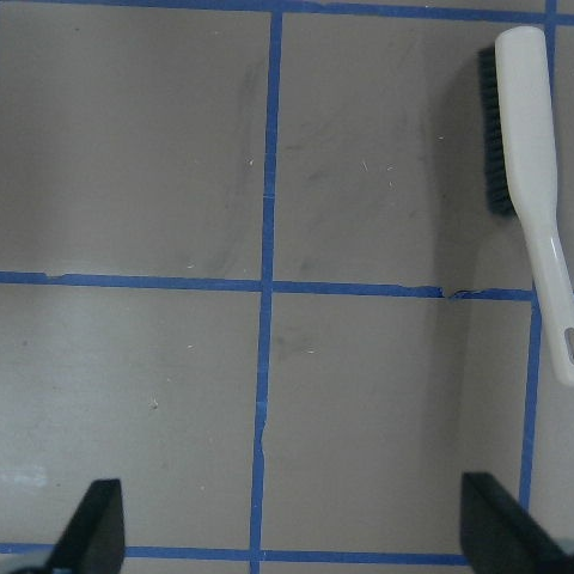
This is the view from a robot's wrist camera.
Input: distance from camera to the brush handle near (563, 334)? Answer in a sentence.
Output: Measured from the camera, the brush handle near (563, 334) is 0.404 m away.
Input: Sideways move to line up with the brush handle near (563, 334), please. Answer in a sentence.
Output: Compared with the fingertips, the brush handle near (563, 334) sits off to the side by 0.217 m right.
